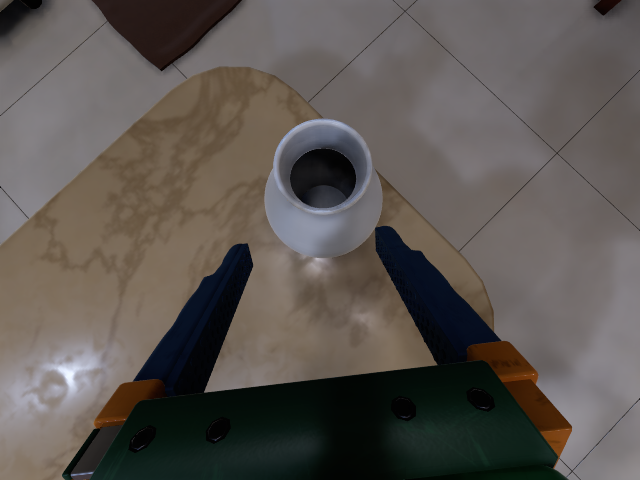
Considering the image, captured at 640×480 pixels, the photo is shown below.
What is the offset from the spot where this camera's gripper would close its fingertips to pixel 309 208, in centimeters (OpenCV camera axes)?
(-0.3, -2.8, 2.3)

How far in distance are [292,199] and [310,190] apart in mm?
191

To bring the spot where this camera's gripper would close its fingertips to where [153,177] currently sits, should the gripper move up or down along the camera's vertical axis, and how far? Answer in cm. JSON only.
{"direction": "up", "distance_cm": 9.9}

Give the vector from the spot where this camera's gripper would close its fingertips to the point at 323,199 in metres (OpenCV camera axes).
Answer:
(0.010, -0.063, 0.209)

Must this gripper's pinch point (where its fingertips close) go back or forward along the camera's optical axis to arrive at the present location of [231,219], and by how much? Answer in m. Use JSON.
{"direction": "forward", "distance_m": 0.216}

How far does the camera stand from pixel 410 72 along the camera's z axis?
0.756 metres

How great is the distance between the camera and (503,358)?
0.223 ft

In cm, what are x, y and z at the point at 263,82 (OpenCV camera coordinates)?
(-8.7, -24.2, 39.8)

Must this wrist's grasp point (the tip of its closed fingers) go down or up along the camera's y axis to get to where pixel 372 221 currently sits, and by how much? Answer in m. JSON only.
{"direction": "up", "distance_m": 0.024}

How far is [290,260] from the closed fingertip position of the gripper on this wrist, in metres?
0.216

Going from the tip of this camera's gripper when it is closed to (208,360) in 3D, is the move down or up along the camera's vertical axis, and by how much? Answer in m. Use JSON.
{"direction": "down", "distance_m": 0.040}

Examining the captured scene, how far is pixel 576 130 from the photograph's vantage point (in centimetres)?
74.0

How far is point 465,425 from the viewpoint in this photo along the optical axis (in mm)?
47

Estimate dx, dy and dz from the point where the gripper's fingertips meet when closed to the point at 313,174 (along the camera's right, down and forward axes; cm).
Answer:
(-0.4, -9.4, 18.8)

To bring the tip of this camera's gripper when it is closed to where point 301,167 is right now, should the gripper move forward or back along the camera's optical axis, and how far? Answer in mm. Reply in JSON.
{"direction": "forward", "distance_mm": 169}

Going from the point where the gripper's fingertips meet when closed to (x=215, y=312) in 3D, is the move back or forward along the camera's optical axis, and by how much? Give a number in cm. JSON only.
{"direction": "back", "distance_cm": 6.2}

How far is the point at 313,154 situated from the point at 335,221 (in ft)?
0.427

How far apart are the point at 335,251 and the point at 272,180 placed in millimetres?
99

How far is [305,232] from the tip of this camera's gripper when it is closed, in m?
0.084

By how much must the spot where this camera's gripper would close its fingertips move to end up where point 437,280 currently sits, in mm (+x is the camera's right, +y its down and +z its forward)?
(52, 12, -64)
